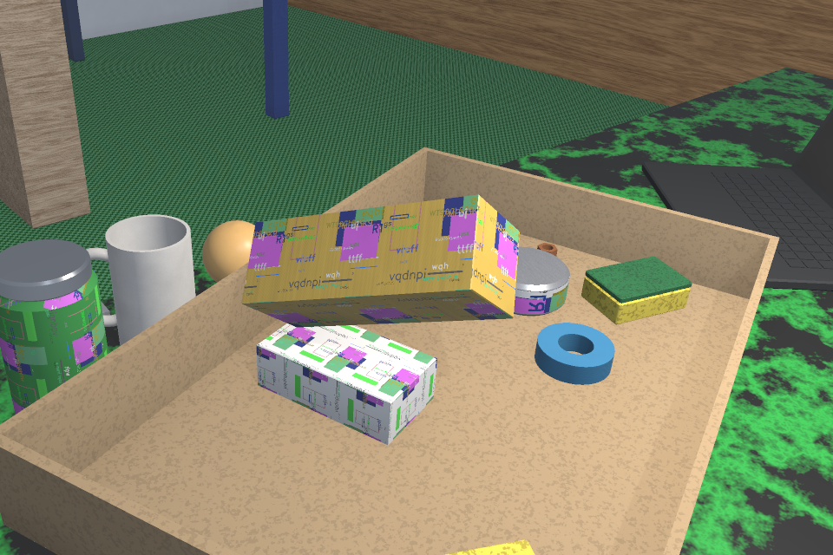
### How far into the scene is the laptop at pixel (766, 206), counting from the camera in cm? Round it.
105 centimeters

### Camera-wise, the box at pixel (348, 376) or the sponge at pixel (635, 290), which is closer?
the box

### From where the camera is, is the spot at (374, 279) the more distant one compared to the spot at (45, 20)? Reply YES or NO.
NO

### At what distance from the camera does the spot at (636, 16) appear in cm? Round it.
342 centimeters

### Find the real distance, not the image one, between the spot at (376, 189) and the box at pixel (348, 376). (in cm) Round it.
30 centimeters

